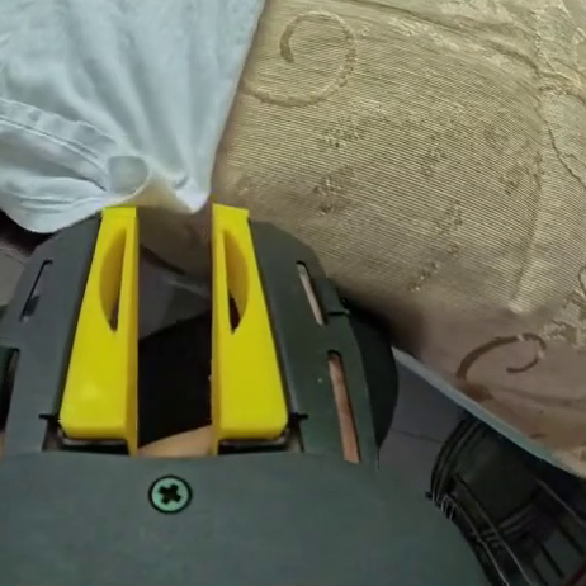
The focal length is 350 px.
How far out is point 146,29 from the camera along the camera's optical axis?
20.3cm

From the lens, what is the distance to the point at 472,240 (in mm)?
212

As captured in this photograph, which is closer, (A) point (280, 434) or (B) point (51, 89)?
(A) point (280, 434)

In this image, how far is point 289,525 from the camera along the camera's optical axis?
51 mm

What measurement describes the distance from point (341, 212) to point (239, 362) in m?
0.16

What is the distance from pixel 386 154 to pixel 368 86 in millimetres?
48

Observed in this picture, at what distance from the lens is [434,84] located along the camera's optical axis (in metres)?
0.21

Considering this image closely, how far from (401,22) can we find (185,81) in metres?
0.17

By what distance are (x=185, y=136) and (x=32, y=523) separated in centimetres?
22.0

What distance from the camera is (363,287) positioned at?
228 millimetres

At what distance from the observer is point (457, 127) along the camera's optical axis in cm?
20.8

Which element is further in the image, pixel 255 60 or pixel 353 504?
pixel 255 60

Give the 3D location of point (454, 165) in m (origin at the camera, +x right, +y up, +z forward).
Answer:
(0.105, 0.073, 0.208)

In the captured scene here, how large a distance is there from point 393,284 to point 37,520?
0.21 metres

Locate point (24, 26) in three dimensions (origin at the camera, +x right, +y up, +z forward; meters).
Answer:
(-0.234, 0.247, 0.197)

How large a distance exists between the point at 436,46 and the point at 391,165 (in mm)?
103

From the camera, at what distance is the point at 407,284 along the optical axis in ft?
0.73

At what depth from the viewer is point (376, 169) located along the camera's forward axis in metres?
0.21

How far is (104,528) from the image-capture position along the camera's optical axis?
42mm

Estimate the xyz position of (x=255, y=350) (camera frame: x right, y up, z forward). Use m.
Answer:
(-0.008, -0.013, 0.078)

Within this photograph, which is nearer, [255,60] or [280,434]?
[280,434]
